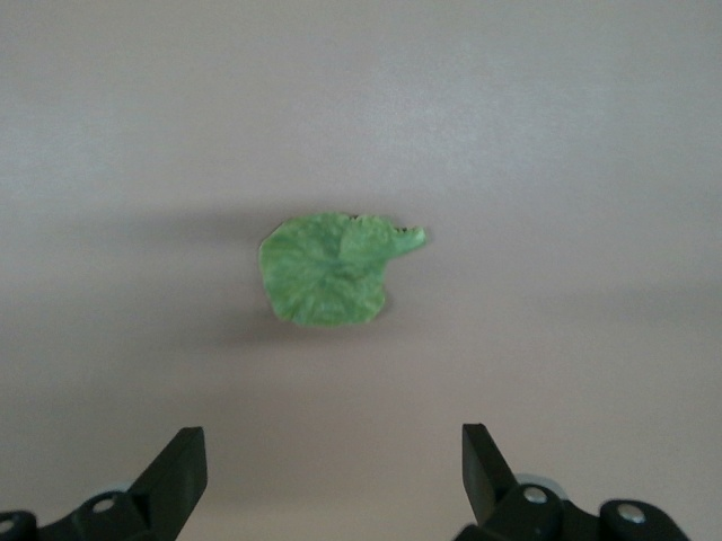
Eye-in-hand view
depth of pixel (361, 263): 39.1 centimeters
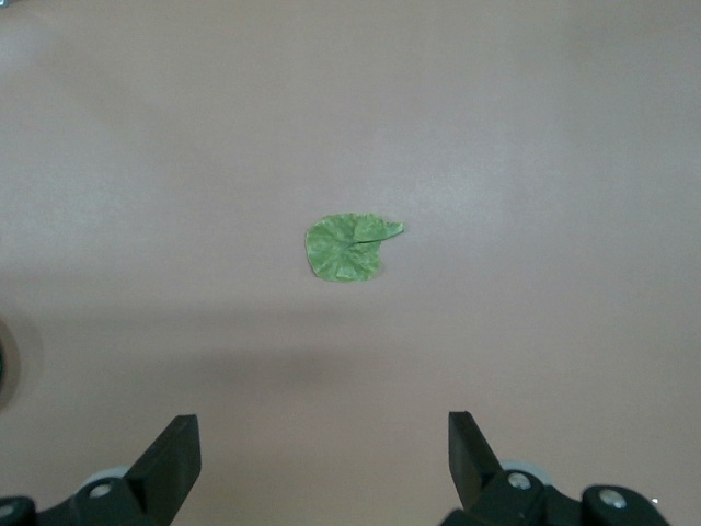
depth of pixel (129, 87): 63.0 centimeters
